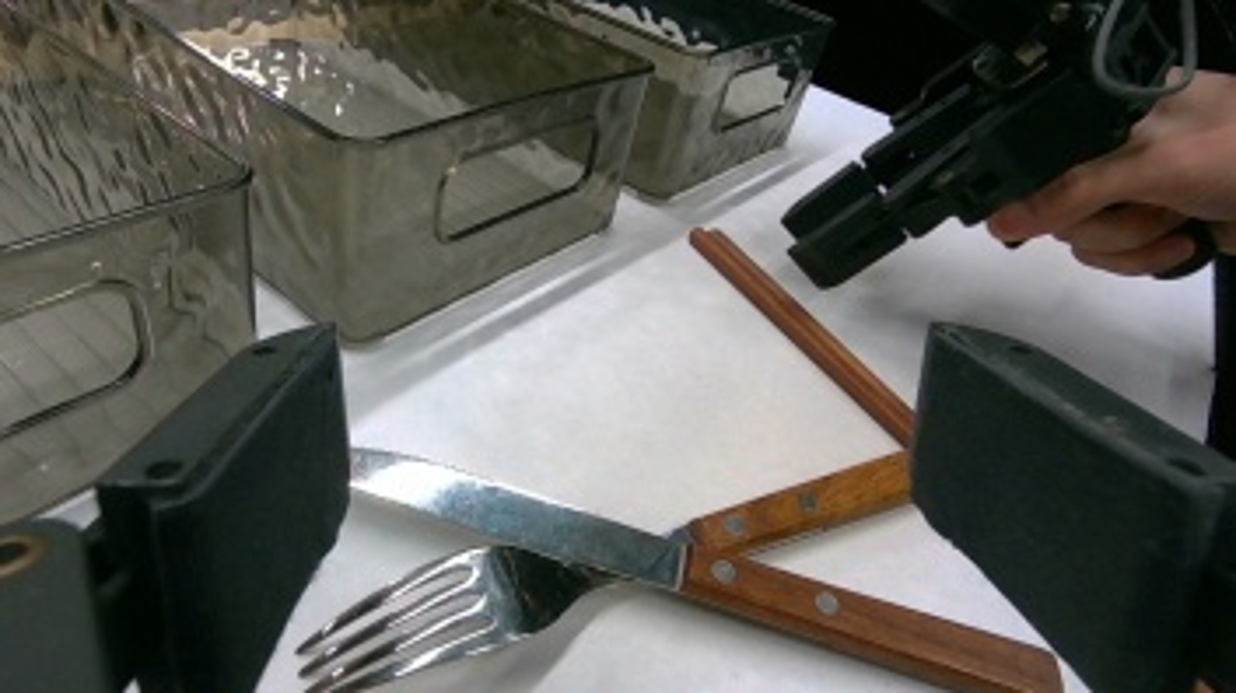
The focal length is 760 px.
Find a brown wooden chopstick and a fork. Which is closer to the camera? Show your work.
Brown wooden chopstick: pixel (887, 407), depth ≈ 27.3 cm
Fork: pixel (481, 600), depth ≈ 17.3 cm
Comparison: 17.3 < 27.3
Closer to the camera: fork
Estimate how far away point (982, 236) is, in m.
0.416
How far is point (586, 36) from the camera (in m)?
0.325
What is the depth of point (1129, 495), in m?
0.066
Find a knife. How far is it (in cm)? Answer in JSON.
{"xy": [996, 670], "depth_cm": 18.5}
